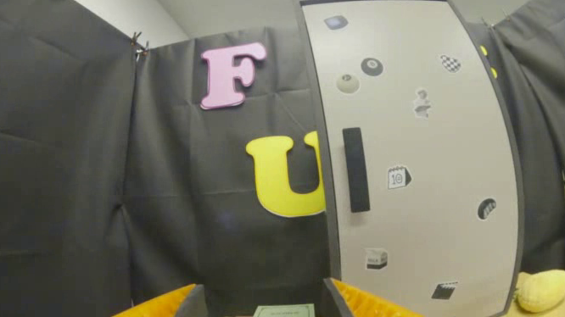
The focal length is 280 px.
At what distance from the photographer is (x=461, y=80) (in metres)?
0.409

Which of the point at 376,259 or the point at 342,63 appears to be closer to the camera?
the point at 376,259

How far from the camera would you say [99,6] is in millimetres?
1124

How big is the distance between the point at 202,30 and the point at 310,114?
226.1cm

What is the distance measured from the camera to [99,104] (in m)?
0.876

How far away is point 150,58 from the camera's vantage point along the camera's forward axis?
1129mm

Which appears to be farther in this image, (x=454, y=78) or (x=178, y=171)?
(x=178, y=171)

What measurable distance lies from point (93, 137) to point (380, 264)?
101.2cm

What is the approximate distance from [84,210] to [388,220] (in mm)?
913

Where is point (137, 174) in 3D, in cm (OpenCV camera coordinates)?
(-56.5, 7.4, 95.3)

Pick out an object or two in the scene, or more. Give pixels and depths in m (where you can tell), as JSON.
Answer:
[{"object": "cabinet", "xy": [413, 164], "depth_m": 0.420}, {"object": "yellow corn cob", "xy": [544, 291]}, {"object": "dark vertical handle", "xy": [355, 170], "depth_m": 0.438}]

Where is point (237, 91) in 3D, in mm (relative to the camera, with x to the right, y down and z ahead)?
(-179, -306, 1038)

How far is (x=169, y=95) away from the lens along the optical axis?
1053 millimetres

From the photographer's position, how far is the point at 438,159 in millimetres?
408

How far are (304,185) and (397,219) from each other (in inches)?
19.24

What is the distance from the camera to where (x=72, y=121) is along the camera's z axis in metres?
0.735

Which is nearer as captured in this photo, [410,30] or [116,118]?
[410,30]

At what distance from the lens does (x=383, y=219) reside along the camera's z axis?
418mm
